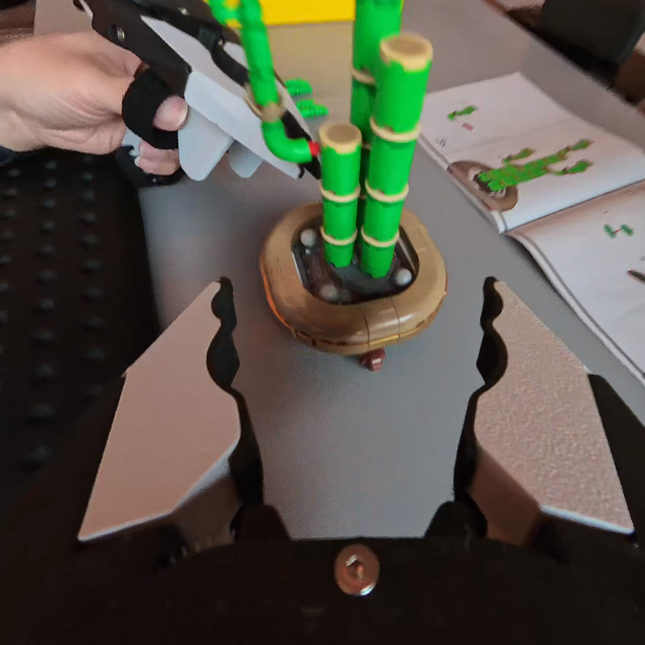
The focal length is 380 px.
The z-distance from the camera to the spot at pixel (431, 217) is 29 centimetres.
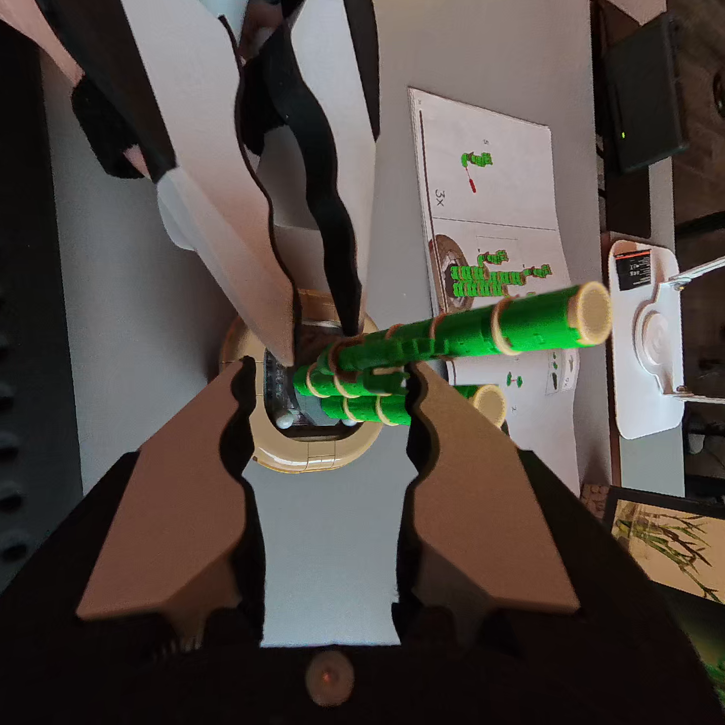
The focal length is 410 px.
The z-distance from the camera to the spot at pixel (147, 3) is 10 centimetres.
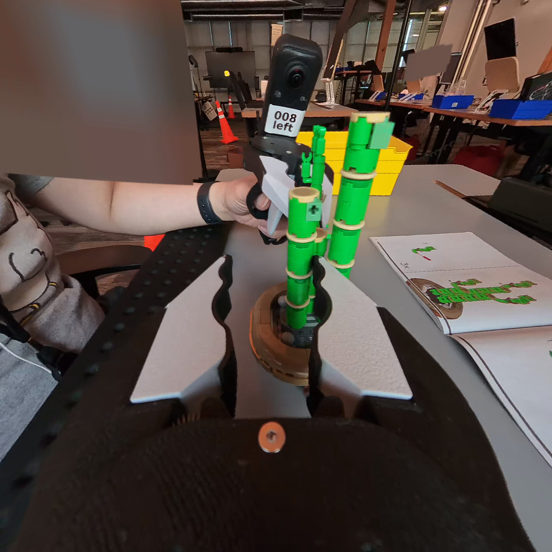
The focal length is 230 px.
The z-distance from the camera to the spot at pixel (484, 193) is 54 centimetres.
